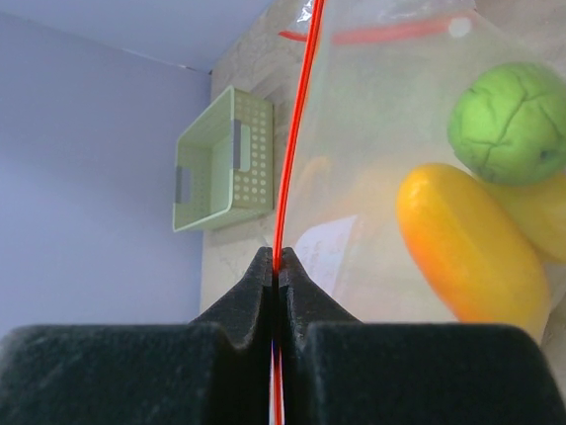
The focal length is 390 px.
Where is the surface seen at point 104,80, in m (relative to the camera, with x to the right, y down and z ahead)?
(-0.401, -0.295, 0.858)

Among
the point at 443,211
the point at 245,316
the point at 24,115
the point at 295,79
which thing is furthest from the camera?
the point at 24,115

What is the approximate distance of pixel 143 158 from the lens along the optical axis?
0.882 meters

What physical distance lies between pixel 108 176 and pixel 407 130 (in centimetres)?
66.6

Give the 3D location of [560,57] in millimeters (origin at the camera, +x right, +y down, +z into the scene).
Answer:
(211, -117, 293)

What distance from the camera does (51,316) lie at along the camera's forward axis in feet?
2.462

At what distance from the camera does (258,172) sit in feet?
2.055

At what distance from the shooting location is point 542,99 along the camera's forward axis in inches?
8.02

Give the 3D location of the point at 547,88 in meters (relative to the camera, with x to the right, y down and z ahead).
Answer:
(0.142, -0.066, 0.206)

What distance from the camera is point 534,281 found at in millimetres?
214

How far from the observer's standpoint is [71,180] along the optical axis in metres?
0.799

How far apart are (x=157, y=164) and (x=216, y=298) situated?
34.1 cm

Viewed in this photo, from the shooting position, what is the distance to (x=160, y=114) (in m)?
0.915

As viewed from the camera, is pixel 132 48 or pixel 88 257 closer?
pixel 88 257

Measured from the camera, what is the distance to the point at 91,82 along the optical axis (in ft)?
2.767

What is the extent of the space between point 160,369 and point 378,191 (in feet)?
1.377

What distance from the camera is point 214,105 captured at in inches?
27.06

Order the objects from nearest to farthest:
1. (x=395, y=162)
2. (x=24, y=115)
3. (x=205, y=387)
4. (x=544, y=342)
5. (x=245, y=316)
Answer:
(x=205, y=387), (x=245, y=316), (x=544, y=342), (x=395, y=162), (x=24, y=115)

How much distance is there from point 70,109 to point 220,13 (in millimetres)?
377

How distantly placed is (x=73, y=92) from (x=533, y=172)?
2.882ft

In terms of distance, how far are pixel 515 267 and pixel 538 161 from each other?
0.194 feet

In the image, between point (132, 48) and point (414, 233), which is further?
point (132, 48)

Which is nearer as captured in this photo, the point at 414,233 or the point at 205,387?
the point at 205,387
